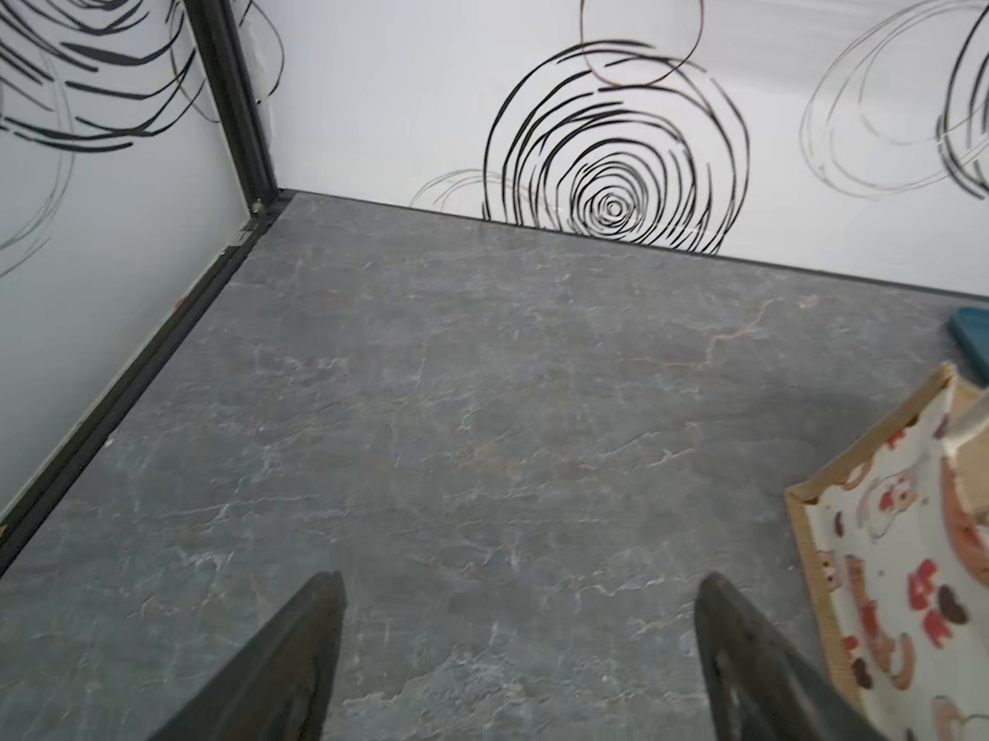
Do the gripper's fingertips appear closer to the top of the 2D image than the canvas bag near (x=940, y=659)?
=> yes
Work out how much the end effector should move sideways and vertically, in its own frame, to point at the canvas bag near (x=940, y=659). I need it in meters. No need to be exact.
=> right by 0.19, down by 0.14
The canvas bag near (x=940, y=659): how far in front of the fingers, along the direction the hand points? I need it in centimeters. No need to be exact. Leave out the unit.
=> 6
